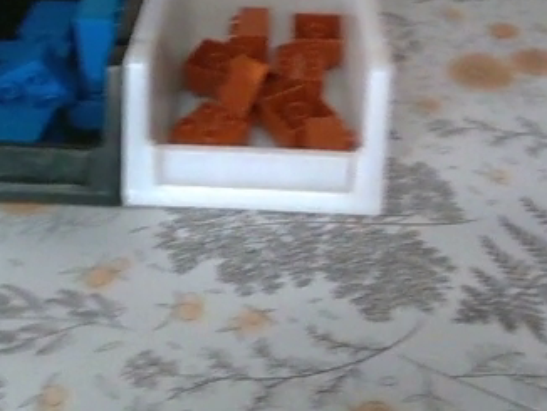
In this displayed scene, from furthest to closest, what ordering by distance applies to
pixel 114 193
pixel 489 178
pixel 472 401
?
pixel 489 178, pixel 114 193, pixel 472 401

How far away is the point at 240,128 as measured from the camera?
351 millimetres

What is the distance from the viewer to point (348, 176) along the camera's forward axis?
302 mm

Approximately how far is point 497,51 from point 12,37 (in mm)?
321

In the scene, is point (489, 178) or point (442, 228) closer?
point (442, 228)

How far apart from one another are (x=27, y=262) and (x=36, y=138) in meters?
0.063

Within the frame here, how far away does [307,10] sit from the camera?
1.370 feet

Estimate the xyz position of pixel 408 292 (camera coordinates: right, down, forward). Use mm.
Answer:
(62, 40, 308)

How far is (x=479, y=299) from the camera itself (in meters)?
0.306

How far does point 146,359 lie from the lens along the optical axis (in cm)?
28.3

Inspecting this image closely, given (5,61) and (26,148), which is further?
(5,61)

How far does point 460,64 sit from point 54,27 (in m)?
0.261

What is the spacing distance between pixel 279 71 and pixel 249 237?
0.110 metres

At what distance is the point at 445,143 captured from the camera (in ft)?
1.234

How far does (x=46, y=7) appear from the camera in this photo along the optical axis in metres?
0.406

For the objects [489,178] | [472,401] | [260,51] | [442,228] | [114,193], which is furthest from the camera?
[260,51]

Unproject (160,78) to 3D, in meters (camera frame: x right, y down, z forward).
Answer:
(-0.057, -0.065, 0.326)

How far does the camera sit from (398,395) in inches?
10.79

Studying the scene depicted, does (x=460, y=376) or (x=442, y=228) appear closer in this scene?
(x=460, y=376)

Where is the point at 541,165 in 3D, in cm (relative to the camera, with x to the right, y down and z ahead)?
(14.7, -2.3, 36.5)

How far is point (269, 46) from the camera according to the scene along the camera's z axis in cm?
40.6

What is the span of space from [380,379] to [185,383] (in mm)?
81

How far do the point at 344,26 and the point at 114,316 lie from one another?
21.8 centimetres
